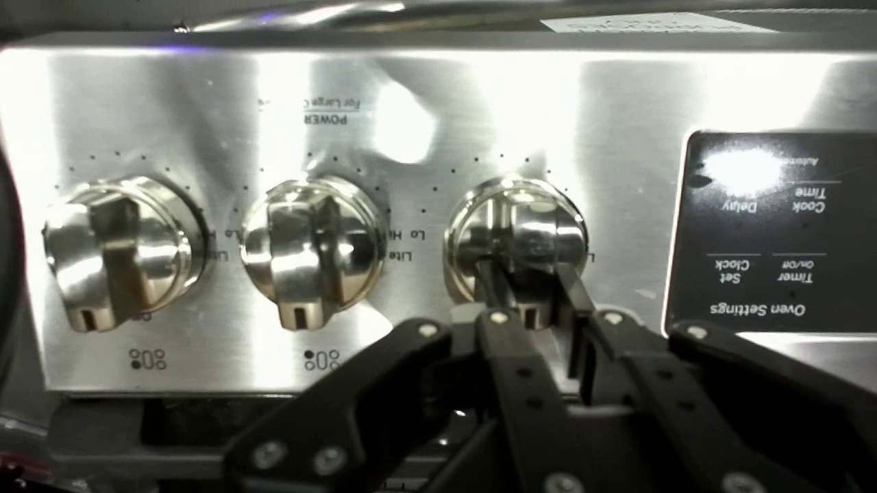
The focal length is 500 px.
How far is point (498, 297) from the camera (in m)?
0.14
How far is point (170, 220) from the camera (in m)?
0.18
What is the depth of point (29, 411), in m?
0.33
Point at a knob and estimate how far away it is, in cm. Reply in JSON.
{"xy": [315, 230], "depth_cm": 16.8}
